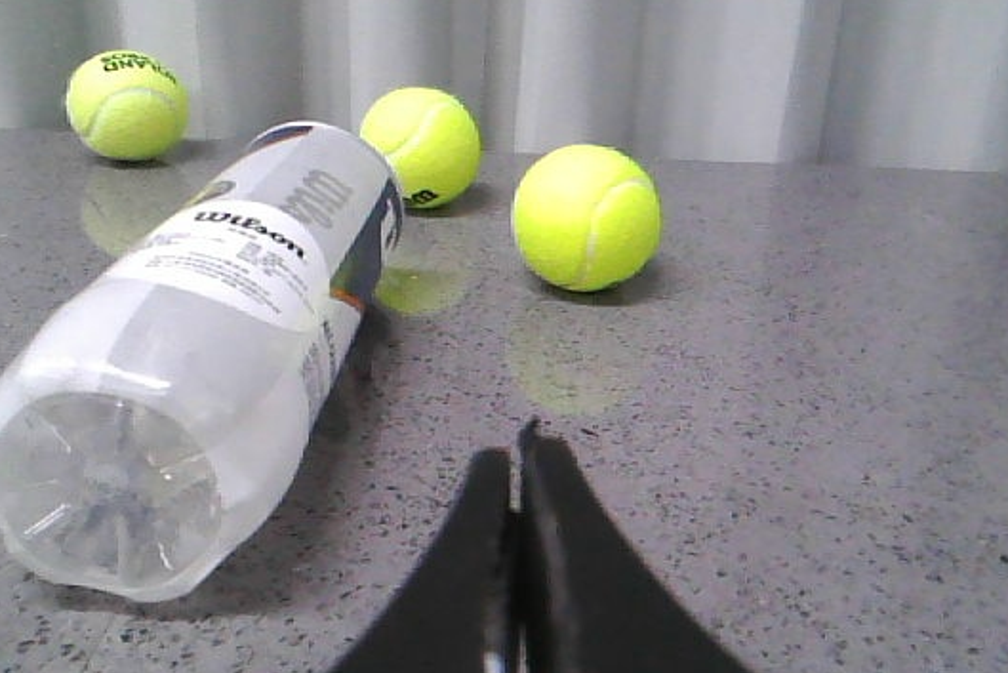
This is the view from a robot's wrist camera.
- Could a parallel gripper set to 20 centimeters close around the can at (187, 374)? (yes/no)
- yes
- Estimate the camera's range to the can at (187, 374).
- approx. 21.9 centimeters
